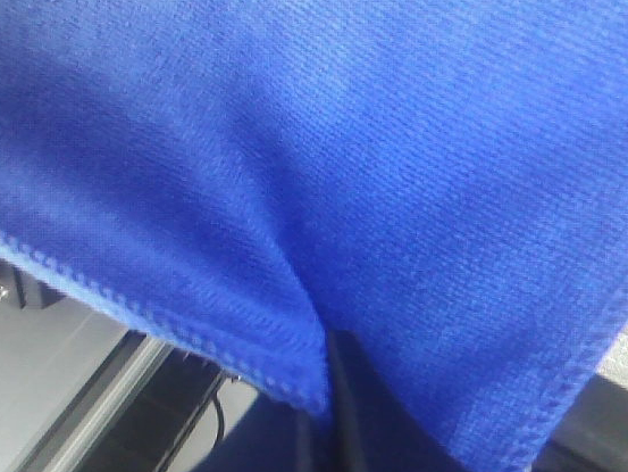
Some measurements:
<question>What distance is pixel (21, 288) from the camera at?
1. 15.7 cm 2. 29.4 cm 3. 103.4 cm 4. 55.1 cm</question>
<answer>2</answer>
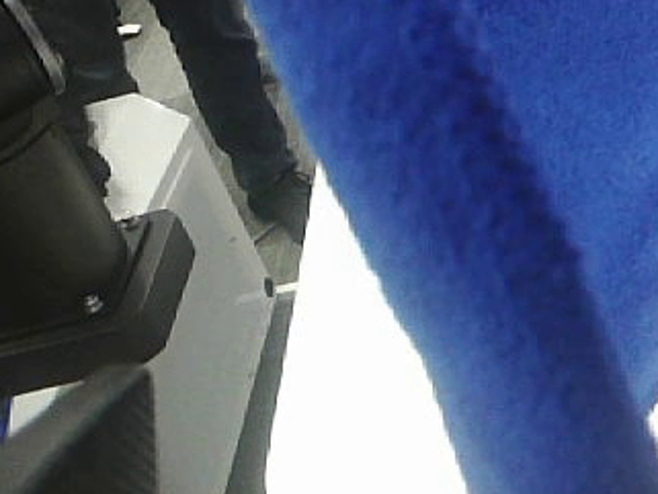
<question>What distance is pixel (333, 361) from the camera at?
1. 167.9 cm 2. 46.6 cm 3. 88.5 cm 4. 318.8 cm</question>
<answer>2</answer>
